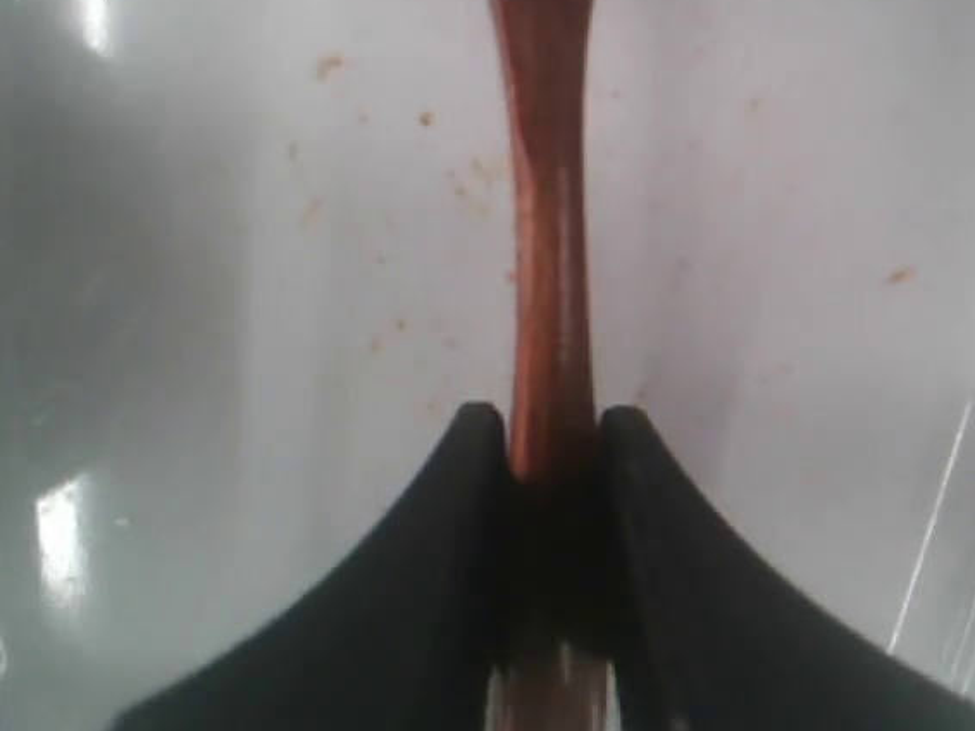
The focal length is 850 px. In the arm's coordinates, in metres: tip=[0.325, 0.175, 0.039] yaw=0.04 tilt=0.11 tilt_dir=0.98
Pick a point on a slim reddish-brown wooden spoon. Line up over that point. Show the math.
Slim reddish-brown wooden spoon: pixel (548, 250)
Spot straight below the gripper: (545, 505)
Error right in the picture ≈ -0.001 m
Error up in the picture ≈ 0.040 m
Picture right, in the arm's axes = (cos(yaw), sin(yaw)) = (cos(0.04), sin(0.04)) = (0.999, 0.040)
Picture up, in the arm's axes = (-sin(yaw), cos(yaw)) = (-0.040, 0.999)
Move = error right × picture right + error up × picture up = -0.001 × (0.999, 0.040) + 0.040 × (-0.040, 0.999) = (-0.003, 0.040) m
Goal = tip + move = (0.325, 0.175) + (-0.003, 0.040) = (0.322, 0.215) m
Distance to move = √((-0.003)² + 0.040²) = 0.040 m
Lined up before the move (within 0.02 m)? 0.040 ≥ 0.02, so no
